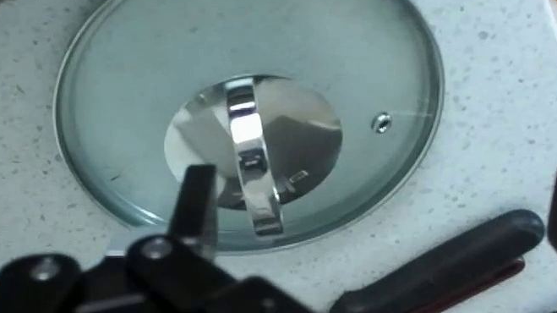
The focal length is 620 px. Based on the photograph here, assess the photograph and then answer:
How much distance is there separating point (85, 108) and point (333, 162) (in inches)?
4.77

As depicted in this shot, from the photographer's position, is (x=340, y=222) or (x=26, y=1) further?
(x=340, y=222)

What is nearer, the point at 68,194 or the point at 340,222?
the point at 68,194

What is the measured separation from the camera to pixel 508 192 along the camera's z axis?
34.7 cm

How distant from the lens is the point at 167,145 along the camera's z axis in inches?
11.48

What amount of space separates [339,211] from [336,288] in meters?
0.072

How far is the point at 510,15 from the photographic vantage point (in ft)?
0.885

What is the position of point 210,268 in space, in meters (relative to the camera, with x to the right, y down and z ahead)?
(-0.012, 0.019, 0.109)

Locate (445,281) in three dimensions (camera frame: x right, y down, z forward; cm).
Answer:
(9.6, 7.1, 36.5)

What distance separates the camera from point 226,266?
0.357 meters

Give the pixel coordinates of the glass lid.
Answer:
(249, 40)

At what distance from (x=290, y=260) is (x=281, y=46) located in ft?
0.472

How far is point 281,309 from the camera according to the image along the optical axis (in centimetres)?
9.2

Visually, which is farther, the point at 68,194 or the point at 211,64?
the point at 68,194

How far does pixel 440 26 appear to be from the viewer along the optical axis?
0.883ft

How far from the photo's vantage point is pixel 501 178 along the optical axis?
1.112ft

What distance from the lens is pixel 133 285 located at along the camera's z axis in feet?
0.367
